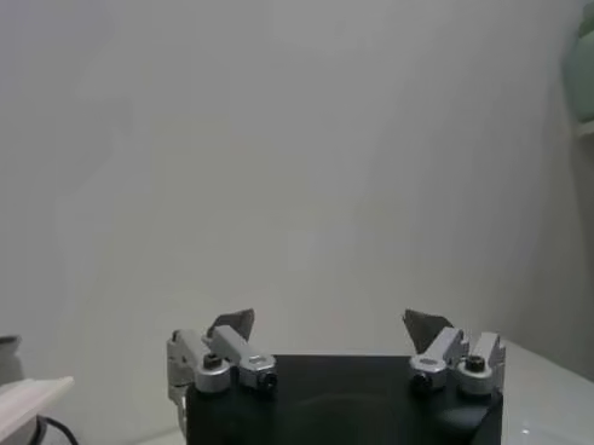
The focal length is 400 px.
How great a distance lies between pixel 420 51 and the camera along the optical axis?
61.1cm

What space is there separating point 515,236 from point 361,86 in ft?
1.133

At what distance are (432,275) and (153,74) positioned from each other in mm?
519

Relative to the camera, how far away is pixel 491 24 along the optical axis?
0.619m

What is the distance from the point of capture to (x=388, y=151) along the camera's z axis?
1.990 feet

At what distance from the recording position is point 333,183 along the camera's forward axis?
60.0 centimetres

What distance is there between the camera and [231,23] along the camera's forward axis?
0.591m

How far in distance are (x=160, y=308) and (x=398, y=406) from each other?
0.514 meters

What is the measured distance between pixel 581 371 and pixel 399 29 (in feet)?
2.097

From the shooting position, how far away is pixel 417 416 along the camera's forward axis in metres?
0.124

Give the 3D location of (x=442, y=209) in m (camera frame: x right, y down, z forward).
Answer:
(0.229, -0.020, 0.615)

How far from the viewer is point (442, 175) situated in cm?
61.4

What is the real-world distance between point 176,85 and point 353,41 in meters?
0.275

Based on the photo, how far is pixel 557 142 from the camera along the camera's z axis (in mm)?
628

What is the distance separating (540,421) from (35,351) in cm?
64.4

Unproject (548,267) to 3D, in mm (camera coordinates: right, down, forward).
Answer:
(414, 74, 631)

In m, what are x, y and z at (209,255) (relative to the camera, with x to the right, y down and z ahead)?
(-0.127, 0.049, 0.587)

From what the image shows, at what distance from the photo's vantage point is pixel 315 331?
0.600 meters
